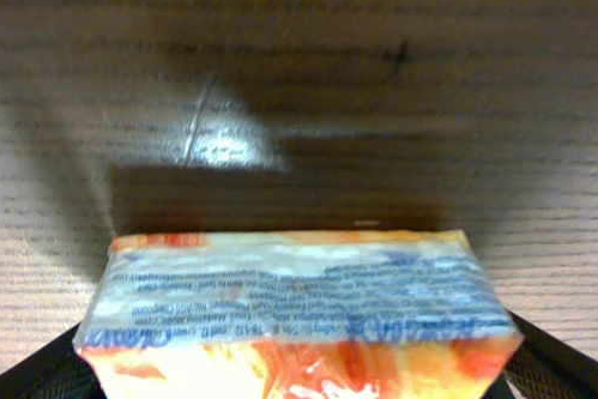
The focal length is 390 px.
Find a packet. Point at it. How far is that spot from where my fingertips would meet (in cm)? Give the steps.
Where the fingertips would meet: at (278, 324), depth ≈ 9.5 cm
Packet: at (295, 303), depth ≈ 6.3 cm
Ahead = object depth − fingertip depth = 6.3 − 9.5 = -3.2 cm
Right of the fingertips ≈ 0.3 cm
Down from the fingertips ≈ -1.5 cm
Total distance = √(ahead² + right² + down²) = √((-3.2)² + 0.3² + (-1.5)²) = 3.5 cm
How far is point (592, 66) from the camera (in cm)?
6.6
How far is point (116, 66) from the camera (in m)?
0.062
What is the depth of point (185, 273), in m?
0.068
